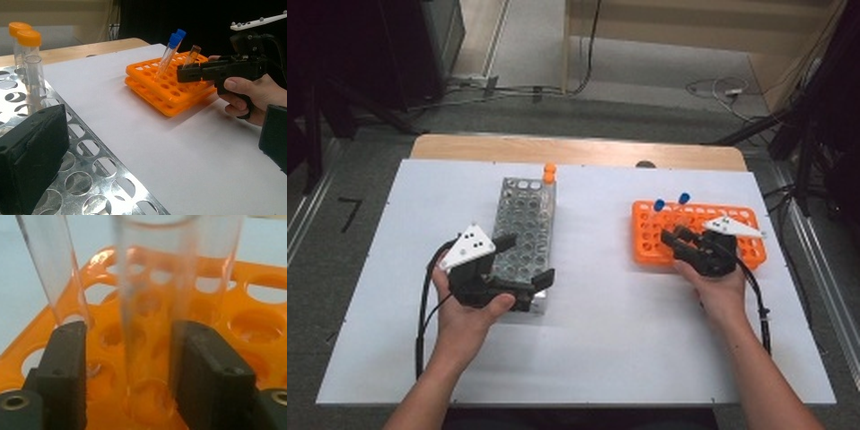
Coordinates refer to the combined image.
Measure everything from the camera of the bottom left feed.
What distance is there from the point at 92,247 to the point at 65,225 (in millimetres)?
181

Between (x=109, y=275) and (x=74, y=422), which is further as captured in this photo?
(x=109, y=275)

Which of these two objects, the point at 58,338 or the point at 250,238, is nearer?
the point at 58,338

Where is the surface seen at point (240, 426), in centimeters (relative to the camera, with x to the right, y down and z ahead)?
(2.2, 2.3, 7.6)

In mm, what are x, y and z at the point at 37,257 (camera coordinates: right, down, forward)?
(-33, -21, 104)

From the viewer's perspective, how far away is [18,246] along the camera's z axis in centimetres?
29.5

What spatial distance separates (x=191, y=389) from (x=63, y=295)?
5.3 centimetres

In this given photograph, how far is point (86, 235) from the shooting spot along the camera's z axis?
0.972 ft

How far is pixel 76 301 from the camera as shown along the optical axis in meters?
0.112

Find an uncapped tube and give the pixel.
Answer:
(151, 291)

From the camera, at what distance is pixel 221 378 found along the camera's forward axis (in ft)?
0.241

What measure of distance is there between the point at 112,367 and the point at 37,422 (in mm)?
59

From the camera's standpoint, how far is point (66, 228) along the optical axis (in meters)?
0.103

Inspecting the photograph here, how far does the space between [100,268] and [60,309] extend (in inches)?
2.25

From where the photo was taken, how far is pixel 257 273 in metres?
0.151

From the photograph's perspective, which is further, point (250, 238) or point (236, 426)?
point (250, 238)

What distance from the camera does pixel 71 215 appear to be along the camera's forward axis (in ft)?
1.074

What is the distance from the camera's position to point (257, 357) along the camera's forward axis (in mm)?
119
